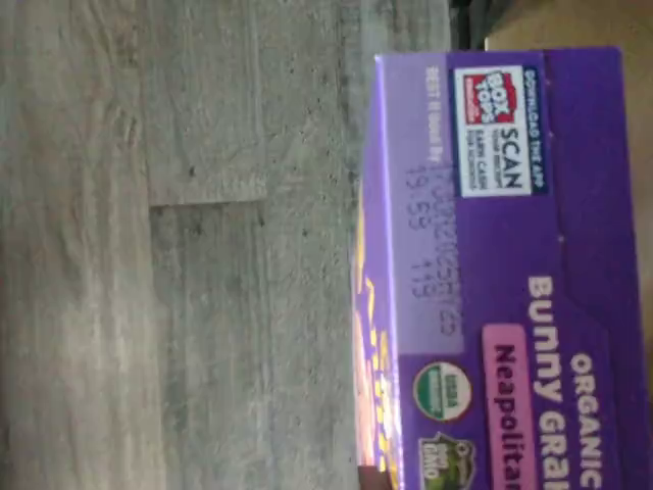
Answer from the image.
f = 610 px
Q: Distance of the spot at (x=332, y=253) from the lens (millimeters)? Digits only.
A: 451
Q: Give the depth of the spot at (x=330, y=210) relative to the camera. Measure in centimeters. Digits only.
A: 45.1
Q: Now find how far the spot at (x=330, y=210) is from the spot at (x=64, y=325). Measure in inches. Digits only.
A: 8.2
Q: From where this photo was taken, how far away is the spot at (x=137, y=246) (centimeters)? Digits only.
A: 44.6
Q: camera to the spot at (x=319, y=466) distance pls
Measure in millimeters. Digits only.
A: 450
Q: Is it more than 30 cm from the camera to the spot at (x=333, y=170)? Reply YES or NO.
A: YES
